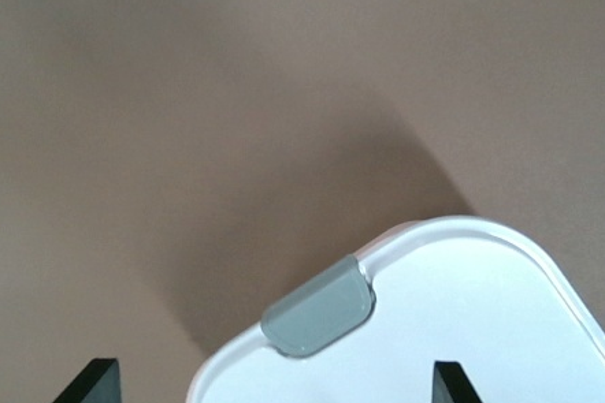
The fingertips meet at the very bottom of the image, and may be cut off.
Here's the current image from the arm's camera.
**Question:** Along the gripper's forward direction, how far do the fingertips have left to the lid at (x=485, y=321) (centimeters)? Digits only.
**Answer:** 11.7

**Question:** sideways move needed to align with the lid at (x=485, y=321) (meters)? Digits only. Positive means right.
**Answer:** 0.104

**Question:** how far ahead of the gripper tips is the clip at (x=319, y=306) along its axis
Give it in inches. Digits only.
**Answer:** 4.7

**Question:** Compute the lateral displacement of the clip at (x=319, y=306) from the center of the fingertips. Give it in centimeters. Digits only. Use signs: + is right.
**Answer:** 1.6

